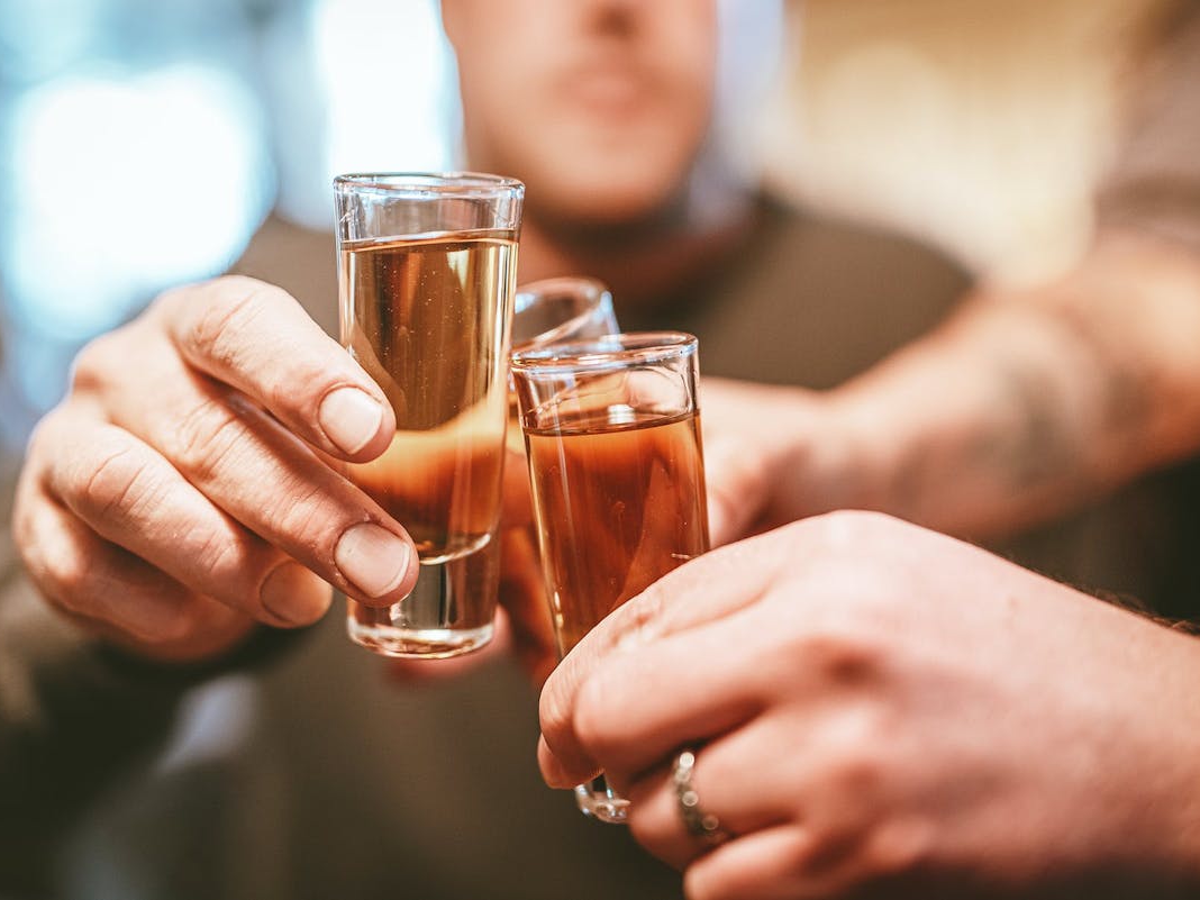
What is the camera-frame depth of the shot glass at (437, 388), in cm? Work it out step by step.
Edge pixels: (428, 174), (428, 660)
Real size across the line of sight ≈ 10.2 cm
Size in pixels = 660 - 174 = 486 px
Focal length ≈ 1410 px
Distance = focal length × real size / size in pixels = 1410 × 10.2 / 486 = 29.6 cm
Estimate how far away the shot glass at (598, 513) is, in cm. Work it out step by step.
Edge pixels: (516, 352), (562, 658)
Real size across the line of sight ≈ 6.5 cm
Size in pixels = √((562 - 516)² + (658 - 352)²) = 309 px
Distance = focal length × real size / size in pixels = 1410 × 6.5 / 309 = 29.7 cm
